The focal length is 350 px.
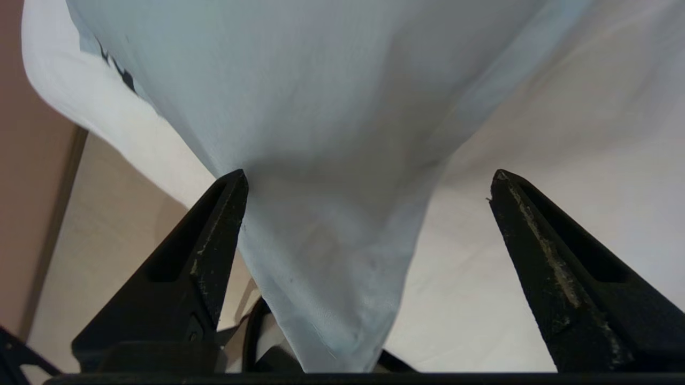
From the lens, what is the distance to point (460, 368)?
228mm

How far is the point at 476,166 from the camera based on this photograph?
0.21 metres

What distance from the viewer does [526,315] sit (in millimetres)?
206

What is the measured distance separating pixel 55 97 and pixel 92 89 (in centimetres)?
7.9

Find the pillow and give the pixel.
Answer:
(332, 107)

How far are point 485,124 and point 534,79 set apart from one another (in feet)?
0.12

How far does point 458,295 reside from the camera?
0.22m

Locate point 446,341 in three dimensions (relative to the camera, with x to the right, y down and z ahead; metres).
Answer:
(0.068, 0.099, 0.229)

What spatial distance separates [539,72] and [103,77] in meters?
0.39

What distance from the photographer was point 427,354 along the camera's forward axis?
238mm

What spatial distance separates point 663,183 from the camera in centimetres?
17.7

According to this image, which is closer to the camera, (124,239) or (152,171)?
(152,171)

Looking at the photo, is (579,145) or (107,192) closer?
(579,145)

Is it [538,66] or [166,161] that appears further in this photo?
[166,161]

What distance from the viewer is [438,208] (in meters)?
0.22

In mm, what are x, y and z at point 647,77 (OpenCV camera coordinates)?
(159, -61, 179)

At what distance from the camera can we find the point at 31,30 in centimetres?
39.9

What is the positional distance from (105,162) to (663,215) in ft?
5.30
